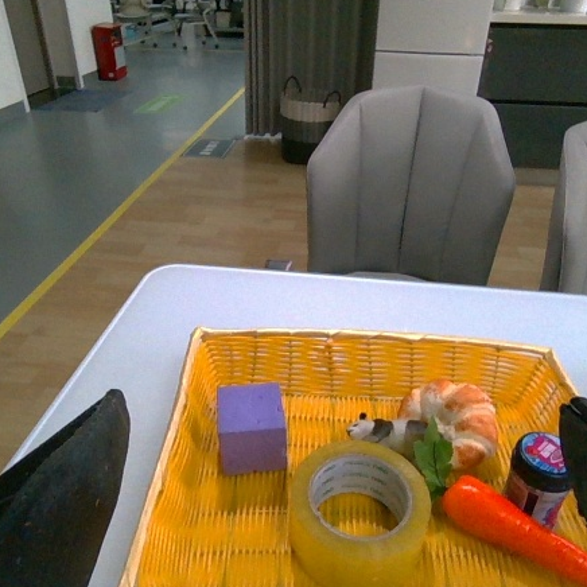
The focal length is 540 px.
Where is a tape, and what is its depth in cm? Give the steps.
Pixel: (361, 567)
Endpoints: (290, 519), (428, 519)
Span in the image = 428 - 290 = 138 px
True span ~ 10.4 cm
Depth = focal length * true span / span in the image = 540 * 10.4 / 138 = 40.7 cm
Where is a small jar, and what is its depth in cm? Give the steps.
Pixel: (537, 484)
Endpoints: (531, 514), (549, 434)
Span in the image = sqrt((549 - 531)**2 + (514 - 434)**2) = 82 px
True span ~ 6.4 cm
Depth = focal length * true span / span in the image = 540 * 6.4 / 82 = 42.1 cm
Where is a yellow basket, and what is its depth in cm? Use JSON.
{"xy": [212, 551], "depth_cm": 43.0}
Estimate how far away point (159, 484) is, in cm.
41.3
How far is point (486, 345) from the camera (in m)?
0.574
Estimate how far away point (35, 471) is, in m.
0.075
